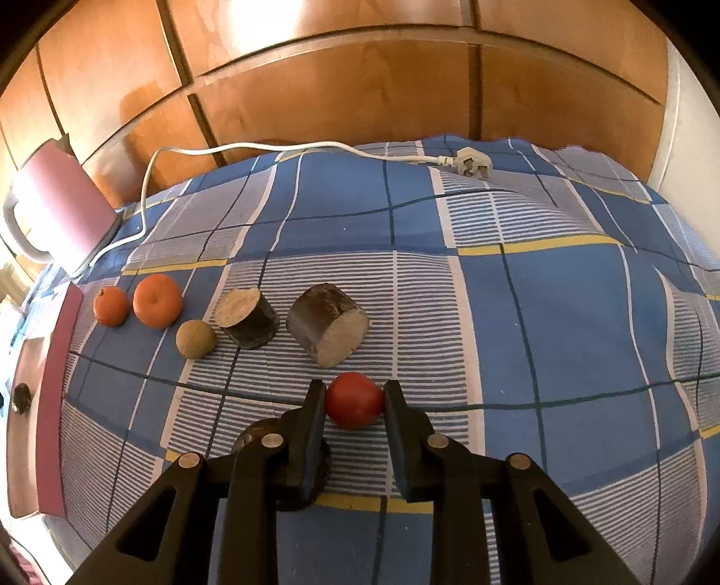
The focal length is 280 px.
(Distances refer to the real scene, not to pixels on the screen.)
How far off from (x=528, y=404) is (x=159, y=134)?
570 millimetres

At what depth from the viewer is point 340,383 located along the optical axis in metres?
0.12

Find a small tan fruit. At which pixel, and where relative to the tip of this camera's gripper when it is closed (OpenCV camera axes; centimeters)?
[195,339], offset (-9.8, -2.1, 2.0)

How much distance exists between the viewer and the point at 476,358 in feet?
0.44

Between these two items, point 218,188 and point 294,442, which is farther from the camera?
point 218,188

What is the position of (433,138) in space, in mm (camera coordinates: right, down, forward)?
(105, -234, 304)

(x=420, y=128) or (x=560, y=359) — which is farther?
(x=420, y=128)

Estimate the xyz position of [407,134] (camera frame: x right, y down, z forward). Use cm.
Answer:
(7.2, -24.4, 31.3)

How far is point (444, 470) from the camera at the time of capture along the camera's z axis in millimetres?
64

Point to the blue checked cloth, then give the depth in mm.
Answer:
(562,315), 137 mm

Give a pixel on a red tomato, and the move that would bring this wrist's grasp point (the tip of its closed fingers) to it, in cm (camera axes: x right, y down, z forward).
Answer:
(354, 405), offset (-0.1, 0.1, -1.9)

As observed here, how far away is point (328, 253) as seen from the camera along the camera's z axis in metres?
0.20

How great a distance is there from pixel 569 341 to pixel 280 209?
25.5 centimetres

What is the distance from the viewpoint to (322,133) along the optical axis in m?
0.32

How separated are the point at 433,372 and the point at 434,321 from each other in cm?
3.1

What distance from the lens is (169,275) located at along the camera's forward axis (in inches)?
8.56

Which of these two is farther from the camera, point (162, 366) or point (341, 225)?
point (341, 225)

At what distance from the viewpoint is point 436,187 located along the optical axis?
0.19m

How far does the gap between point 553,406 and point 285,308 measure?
0.17 m

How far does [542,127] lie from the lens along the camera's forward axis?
255 millimetres
